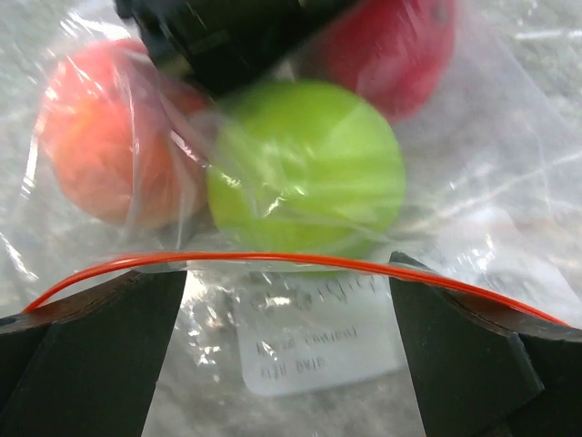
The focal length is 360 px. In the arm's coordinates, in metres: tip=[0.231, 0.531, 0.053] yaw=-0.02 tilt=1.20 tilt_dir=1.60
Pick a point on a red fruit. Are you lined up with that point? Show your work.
Red fruit: pixel (386, 49)
Going straight down, the gripper lands at: (295, 273)
Gap right in the image ~ 0.044 m
Gap up in the image ~ 0.081 m
Image right, in the arm's axes = (cos(yaw), sin(yaw)) = (cos(-0.02), sin(-0.02)) = (1.000, -0.020)
Image up, in the arm's axes = (-sin(yaw), cos(yaw)) = (0.020, 1.000)
Move = gap right * image right + gap up * image up = 0.044 * (1.000, -0.020) + 0.081 * (0.020, 1.000) = (0.046, 0.080) m
Target = tip + move = (0.231, 0.531) + (0.046, 0.080) = (0.277, 0.611) m
Distance to move = sqrt(0.046**2 + 0.080**2) = 0.092 m
Lined up (within 0.02 m)? 0.092 >= 0.02, so no
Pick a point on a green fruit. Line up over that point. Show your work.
Green fruit: pixel (307, 177)
Going straight down, the gripper lands at: (295, 273)
Gap right in the image ~ 0.011 m
Gap up in the image ~ 0.029 m
Image right, in the arm's axes = (cos(yaw), sin(yaw)) = (cos(-0.02), sin(-0.02)) = (1.000, -0.020)
Image up, in the arm's axes = (-sin(yaw), cos(yaw)) = (0.020, 1.000)
Move = gap right * image right + gap up * image up = 0.011 * (1.000, -0.020) + 0.029 * (0.020, 1.000) = (0.012, 0.029) m
Target = tip + move = (0.231, 0.531) + (0.012, 0.029) = (0.243, 0.560) m
Distance to move = sqrt(0.012**2 + 0.029**2) = 0.031 m
Lined up already (within 0.02 m)? 0.031 >= 0.02, so no
